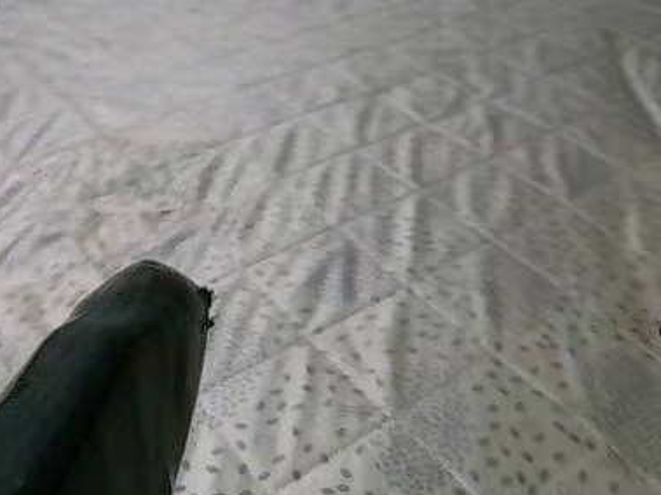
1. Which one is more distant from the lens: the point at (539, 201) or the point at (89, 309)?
The point at (539, 201) is the farther one.
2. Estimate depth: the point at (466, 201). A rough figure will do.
68 centimeters.
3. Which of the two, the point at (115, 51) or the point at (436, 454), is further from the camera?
The point at (115, 51), it's more distant.
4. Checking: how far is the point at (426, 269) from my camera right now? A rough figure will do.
About 61 centimeters from the camera.
